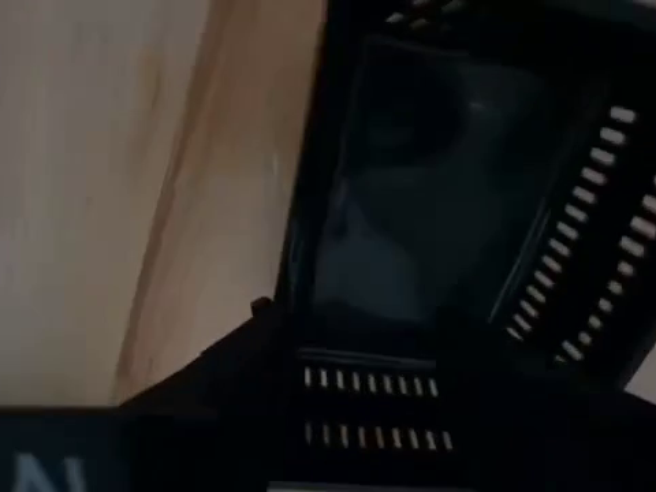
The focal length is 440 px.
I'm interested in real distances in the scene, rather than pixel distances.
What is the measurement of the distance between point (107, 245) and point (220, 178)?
0.05m

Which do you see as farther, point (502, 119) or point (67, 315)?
point (67, 315)

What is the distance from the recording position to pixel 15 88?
0.14m

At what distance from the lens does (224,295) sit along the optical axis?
17.5 cm

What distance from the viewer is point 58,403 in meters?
0.19

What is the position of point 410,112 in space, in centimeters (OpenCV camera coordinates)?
(2.7, -4.3, 14.3)

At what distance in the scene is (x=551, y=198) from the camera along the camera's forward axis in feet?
0.49

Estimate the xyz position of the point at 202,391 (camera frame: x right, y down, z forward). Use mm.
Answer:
(-18, 21, 63)

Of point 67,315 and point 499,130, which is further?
point 67,315

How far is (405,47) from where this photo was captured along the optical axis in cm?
13.1

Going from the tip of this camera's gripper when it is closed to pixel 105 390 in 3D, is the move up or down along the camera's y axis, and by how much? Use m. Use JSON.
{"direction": "down", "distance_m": 0.043}

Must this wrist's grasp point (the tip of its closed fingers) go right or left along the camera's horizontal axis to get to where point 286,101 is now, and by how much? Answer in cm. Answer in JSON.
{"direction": "left", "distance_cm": 2.4}

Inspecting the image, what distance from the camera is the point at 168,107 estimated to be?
14.2 centimetres

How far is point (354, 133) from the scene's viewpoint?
0.478 feet

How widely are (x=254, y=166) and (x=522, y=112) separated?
0.09 m

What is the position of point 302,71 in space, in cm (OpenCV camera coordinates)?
(-0.8, -5.5, 14.0)

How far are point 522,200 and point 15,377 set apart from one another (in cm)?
21.5

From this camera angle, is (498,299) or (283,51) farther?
(498,299)

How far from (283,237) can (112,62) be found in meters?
0.08

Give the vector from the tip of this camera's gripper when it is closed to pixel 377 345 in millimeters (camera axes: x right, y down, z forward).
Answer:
(9, 19, 64)

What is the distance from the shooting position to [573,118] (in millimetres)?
137

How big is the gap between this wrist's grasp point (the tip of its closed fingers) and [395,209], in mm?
60

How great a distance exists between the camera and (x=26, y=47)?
131 mm

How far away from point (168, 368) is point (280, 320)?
11.9 cm

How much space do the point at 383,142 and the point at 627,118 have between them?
0.07 meters
